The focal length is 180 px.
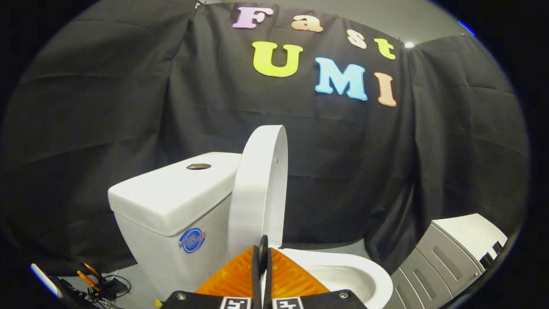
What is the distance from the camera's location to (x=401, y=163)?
105.2cm

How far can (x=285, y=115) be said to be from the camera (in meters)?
1.032

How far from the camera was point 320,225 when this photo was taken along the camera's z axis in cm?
115.2

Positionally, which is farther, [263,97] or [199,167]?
[263,97]

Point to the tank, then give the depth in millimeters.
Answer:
(171, 199), 207 millimeters

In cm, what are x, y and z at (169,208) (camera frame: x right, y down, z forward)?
(-12.9, 7.4, 18.5)

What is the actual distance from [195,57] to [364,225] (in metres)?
1.832

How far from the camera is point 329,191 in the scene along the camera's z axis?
1.119 meters

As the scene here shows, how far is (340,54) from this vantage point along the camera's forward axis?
100.4cm

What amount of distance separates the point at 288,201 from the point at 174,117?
0.921m

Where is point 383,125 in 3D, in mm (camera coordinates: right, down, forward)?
(761, -247, 1082)

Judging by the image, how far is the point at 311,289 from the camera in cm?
7.4

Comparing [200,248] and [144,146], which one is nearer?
[200,248]

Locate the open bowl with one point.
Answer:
(350, 277)

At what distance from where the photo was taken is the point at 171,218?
182 mm

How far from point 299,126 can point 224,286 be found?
3.367ft

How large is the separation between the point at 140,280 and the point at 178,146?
86.8 cm

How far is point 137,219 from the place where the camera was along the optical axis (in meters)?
0.180

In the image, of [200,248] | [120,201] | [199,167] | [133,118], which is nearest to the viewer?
[120,201]
